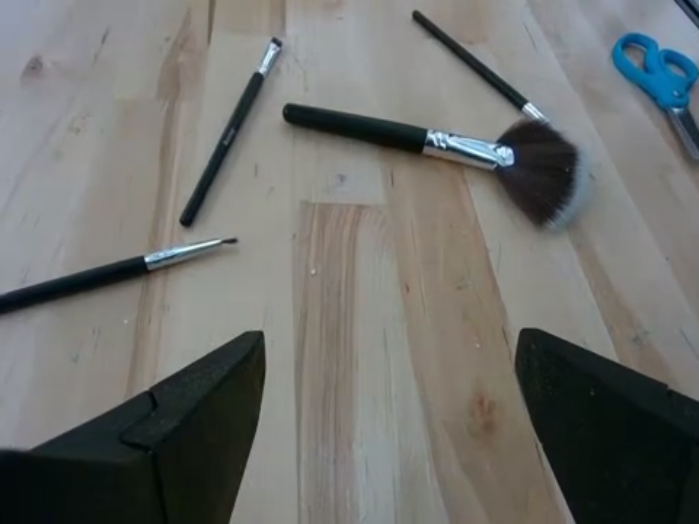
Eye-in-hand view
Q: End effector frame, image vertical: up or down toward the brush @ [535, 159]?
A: In the picture, up.
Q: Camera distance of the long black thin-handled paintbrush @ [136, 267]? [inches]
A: 6.9 in from the camera.
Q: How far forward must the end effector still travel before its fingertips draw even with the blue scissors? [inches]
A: 8.5 in along the approach axis.
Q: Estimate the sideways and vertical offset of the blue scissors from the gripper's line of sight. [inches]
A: You'd go 7.4 in to the right and 2.4 in up.
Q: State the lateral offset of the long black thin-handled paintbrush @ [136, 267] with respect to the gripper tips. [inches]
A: Something like 3.5 in to the left.
